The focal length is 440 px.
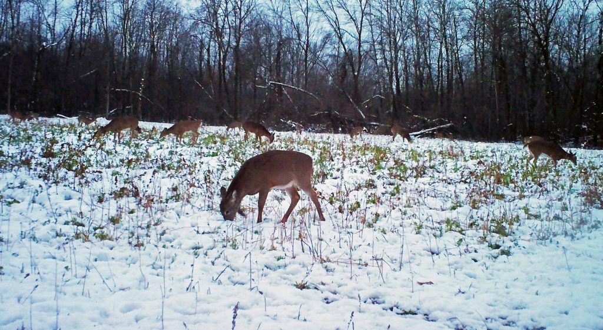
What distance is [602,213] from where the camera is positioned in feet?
23.4

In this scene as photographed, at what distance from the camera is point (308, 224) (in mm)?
6609

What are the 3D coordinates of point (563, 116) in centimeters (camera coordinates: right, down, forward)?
(1822, -336, 3038)

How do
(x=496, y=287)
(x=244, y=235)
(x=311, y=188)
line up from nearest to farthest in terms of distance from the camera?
(x=496, y=287) → (x=244, y=235) → (x=311, y=188)

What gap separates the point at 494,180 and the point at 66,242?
27.9 feet

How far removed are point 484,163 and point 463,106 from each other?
2206 cm

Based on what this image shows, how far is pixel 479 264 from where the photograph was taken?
5.14 m

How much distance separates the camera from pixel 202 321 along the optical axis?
3.63 m

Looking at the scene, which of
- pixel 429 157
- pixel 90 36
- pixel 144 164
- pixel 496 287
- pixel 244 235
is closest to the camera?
pixel 496 287

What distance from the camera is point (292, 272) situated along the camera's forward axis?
4.79 meters

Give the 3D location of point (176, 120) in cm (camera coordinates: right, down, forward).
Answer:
(-1013, -359, 3550)

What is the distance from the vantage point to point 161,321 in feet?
11.8

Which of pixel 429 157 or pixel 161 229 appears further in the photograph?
pixel 429 157

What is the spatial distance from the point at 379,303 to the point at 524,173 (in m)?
8.23

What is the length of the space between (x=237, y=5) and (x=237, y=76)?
5588mm

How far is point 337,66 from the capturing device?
36.4 m

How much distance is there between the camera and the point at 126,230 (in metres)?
6.01

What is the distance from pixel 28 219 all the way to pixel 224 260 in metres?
3.08

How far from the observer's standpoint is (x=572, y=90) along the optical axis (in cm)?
3228

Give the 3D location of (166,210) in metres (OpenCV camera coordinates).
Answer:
(-2.13, 0.73, 6.91)

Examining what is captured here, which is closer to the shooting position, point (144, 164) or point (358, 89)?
point (144, 164)

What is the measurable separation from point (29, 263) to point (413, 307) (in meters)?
3.96

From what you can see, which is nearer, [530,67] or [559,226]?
[559,226]
